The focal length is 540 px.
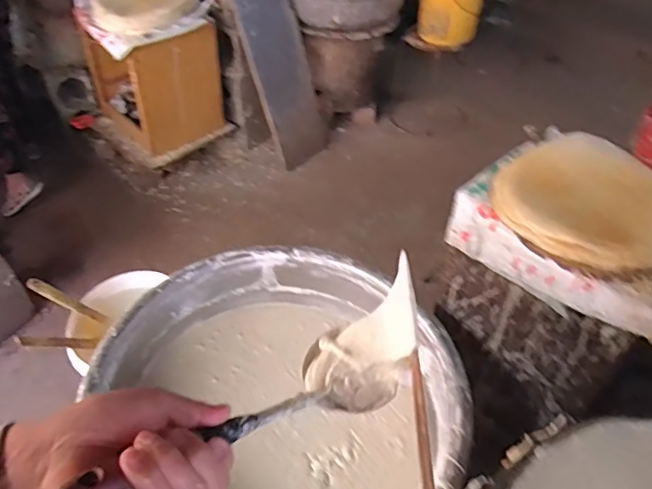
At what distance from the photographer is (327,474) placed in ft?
2.77

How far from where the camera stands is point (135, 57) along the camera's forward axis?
1.92m

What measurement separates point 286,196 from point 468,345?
1042 mm

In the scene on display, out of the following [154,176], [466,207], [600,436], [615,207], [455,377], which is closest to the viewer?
[600,436]

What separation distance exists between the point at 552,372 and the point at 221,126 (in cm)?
159.8

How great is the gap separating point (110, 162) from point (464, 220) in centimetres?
174.5

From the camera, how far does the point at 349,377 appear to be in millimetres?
497

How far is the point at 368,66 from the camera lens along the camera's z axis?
2.50m

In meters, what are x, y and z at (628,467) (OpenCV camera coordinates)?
(0.300, 0.222, 0.573)

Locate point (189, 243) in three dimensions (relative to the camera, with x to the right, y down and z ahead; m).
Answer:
(-0.552, -0.003, 2.142)

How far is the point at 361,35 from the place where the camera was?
2.33m

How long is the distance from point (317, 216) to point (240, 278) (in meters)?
1.19

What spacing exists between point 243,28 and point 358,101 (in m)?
0.73

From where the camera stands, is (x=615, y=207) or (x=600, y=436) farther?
(x=615, y=207)

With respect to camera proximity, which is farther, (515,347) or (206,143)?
(206,143)

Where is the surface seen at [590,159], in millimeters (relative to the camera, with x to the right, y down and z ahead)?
(537, -174, 1159)

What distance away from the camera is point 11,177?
199.5cm

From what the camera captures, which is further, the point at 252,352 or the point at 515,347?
the point at 515,347

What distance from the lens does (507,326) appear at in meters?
1.34

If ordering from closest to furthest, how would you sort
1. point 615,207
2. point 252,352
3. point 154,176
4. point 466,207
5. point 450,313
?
point 252,352 < point 615,207 < point 466,207 < point 450,313 < point 154,176

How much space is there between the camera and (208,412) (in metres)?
0.36

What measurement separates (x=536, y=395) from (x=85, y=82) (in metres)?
2.14

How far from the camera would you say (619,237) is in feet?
3.54
